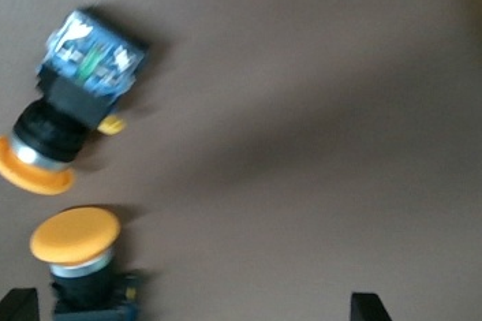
> Would the test x < width / 2 evaluate to true for the orange-yellow-capped button @ column 74, row 236?
yes
> Is the orange-yellow-capped button @ column 74, row 236 closer to the image's left edge than to its right edge?
yes
